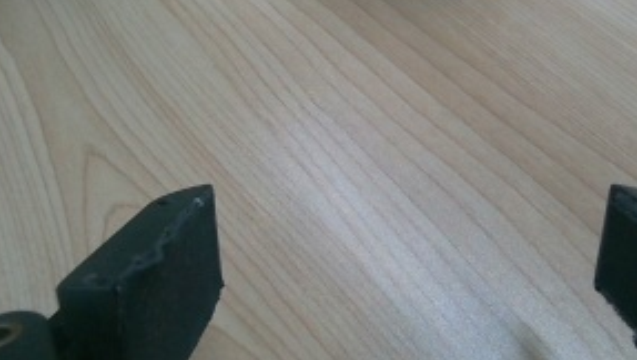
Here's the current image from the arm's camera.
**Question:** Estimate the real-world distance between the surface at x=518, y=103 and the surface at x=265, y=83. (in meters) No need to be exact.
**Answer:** 0.09 m.

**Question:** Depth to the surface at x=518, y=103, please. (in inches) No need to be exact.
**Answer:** 7 in.

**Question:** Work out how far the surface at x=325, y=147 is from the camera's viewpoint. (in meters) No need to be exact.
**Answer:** 0.17 m.

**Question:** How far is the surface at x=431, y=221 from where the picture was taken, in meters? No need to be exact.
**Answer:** 0.15 m.

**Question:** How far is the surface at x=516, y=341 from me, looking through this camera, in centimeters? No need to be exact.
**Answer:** 12 cm.

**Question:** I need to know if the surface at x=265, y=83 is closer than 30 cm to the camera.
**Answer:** Yes.

